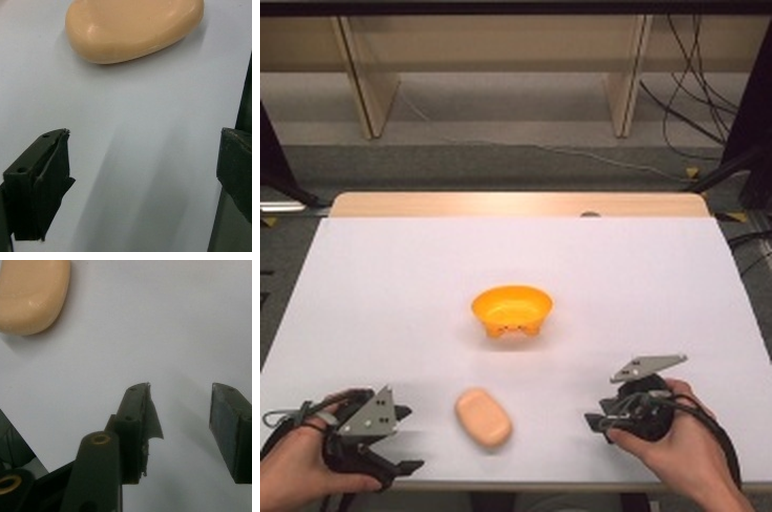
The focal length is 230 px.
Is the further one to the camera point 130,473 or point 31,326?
point 31,326

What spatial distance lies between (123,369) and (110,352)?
0.058 feet

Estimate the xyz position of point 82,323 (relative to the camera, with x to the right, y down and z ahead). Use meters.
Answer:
(-0.033, -0.049, 0.184)

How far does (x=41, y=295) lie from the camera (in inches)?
6.59

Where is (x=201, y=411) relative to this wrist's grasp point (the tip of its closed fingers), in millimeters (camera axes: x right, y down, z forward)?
(22, 10, 29)

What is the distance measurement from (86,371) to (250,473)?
0.419ft

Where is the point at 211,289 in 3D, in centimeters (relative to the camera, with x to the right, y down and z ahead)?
(6.3, -7.1, 16.1)

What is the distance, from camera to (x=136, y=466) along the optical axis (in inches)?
2.90

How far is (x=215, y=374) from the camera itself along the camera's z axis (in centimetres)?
14.2

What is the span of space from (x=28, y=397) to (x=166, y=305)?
120 millimetres

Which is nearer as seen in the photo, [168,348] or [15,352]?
[168,348]

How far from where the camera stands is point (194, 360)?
14.9 centimetres

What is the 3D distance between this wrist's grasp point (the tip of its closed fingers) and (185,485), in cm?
5.6

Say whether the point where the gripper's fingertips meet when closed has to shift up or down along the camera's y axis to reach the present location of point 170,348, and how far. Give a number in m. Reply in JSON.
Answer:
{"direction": "up", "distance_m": 0.032}

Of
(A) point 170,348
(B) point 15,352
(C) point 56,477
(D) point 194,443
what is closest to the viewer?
(C) point 56,477

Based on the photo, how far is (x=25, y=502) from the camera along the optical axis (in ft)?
0.183

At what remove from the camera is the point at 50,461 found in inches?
6.19

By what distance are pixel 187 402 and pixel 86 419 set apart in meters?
0.068

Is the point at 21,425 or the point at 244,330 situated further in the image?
the point at 21,425

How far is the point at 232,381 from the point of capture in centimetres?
13.8

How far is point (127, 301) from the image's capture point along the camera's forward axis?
0.178 meters

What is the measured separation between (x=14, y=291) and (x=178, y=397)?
13.6 cm

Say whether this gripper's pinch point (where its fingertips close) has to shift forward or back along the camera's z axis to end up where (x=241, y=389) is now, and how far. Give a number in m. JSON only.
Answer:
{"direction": "forward", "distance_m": 0.025}

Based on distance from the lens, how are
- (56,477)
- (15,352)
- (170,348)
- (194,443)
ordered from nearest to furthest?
1. (56,477)
2. (194,443)
3. (170,348)
4. (15,352)

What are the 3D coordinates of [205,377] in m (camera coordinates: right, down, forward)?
(0.052, -0.006, 0.144)

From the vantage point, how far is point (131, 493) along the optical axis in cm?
13.7

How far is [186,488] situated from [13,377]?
146 mm
